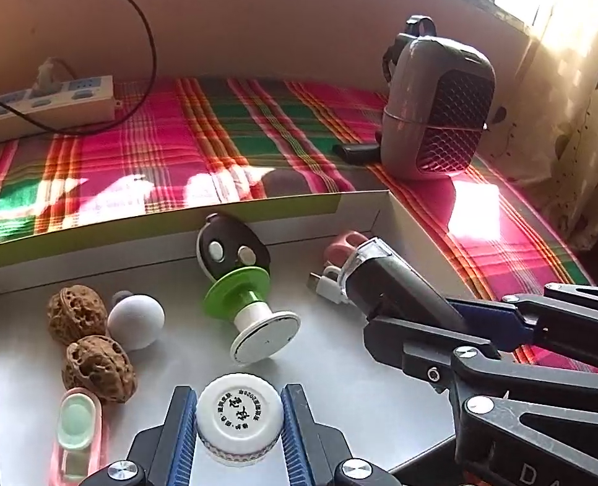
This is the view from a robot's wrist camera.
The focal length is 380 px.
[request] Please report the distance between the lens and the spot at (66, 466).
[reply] Roughly 4 inches.
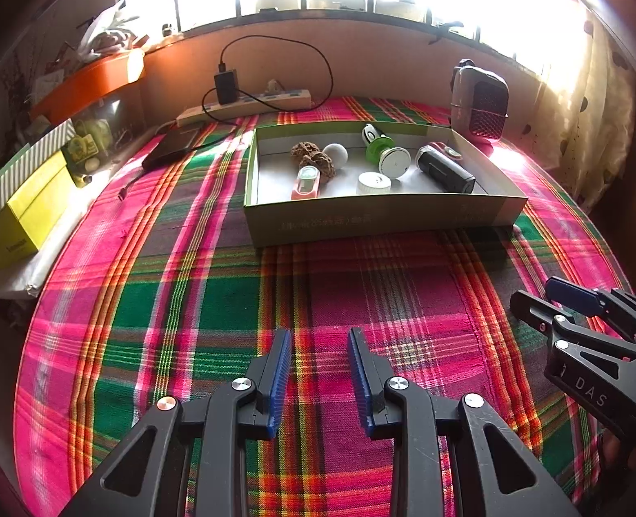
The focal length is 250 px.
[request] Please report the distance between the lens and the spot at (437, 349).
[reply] Roughly 5 inches.
